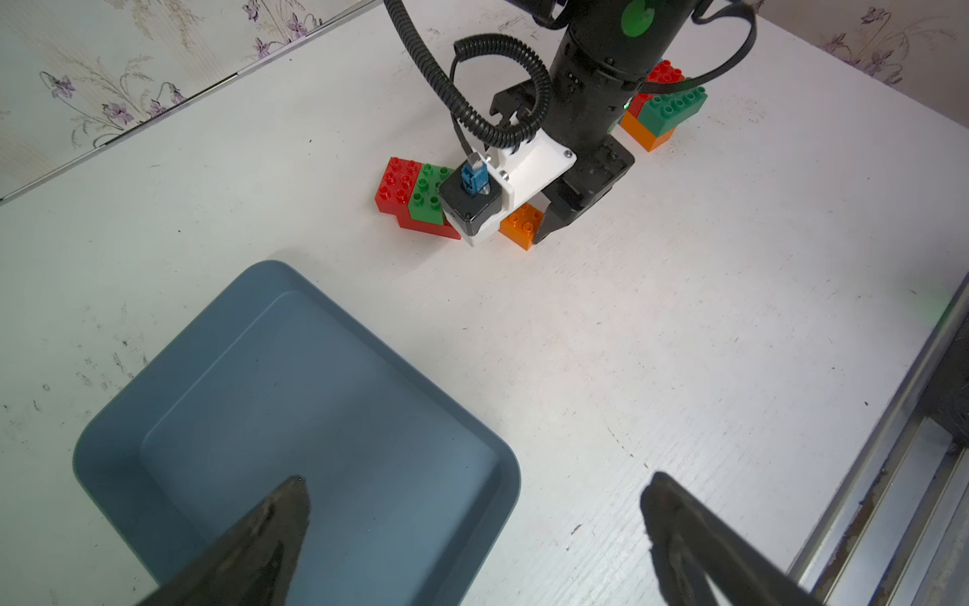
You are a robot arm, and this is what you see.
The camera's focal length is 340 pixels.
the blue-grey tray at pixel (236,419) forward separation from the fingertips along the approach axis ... 14.3 cm.
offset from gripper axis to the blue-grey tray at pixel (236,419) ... Left: 19.7 cm and down: 12.0 cm.
